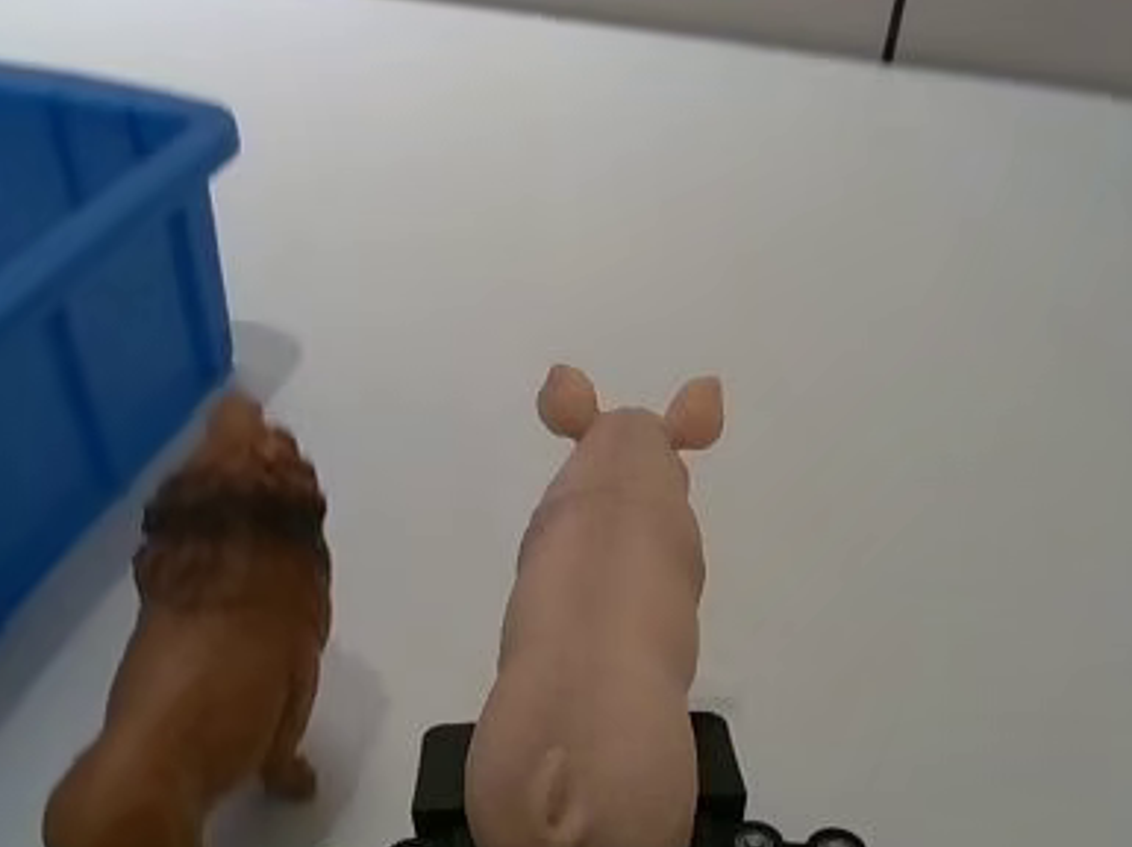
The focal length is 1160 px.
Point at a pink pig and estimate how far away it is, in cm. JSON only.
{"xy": [607, 610], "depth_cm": 16.0}
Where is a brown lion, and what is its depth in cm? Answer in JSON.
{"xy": [210, 683], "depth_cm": 18.2}
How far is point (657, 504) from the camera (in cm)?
17.3
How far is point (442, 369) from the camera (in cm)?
33.0
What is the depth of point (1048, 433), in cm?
31.6
